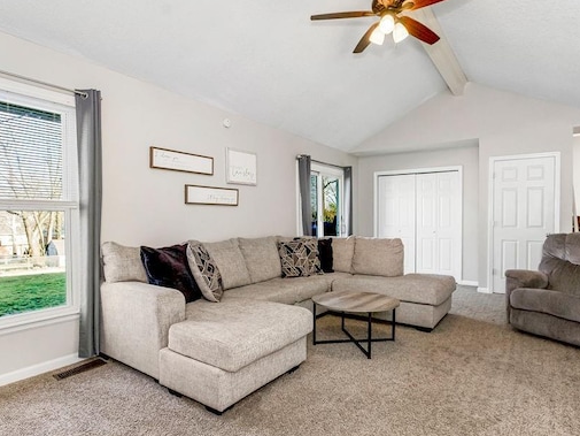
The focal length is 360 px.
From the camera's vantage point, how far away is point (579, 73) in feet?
12.3

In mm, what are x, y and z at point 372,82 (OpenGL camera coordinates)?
(1086, 1774, -4769)

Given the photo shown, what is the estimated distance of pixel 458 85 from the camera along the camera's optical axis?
5.32 metres

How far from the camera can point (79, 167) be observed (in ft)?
9.48

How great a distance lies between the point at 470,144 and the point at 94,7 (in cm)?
540

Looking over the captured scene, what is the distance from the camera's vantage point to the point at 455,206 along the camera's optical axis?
6.21 metres

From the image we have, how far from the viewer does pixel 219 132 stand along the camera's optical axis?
421cm

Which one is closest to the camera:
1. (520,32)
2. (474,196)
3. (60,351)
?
(60,351)

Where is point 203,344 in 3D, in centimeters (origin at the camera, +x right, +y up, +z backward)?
(-51, -75, -213)

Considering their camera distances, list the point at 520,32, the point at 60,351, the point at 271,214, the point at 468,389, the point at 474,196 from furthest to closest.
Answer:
the point at 474,196, the point at 271,214, the point at 520,32, the point at 60,351, the point at 468,389

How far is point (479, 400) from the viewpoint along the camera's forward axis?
7.19 feet

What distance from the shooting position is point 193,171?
3876mm

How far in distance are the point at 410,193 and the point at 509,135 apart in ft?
6.13

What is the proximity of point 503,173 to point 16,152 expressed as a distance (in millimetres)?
5791

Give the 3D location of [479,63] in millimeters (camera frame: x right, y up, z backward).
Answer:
(2380, 1929, -4559)

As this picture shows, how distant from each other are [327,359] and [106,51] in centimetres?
305

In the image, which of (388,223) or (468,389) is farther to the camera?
(388,223)

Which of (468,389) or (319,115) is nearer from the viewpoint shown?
(468,389)

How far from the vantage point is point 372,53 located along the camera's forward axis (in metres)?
4.17

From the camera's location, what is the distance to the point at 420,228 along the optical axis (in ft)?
21.6

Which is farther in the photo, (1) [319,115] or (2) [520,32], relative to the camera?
(1) [319,115]

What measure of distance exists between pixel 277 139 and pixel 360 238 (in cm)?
177

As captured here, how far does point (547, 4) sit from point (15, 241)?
14.3 ft
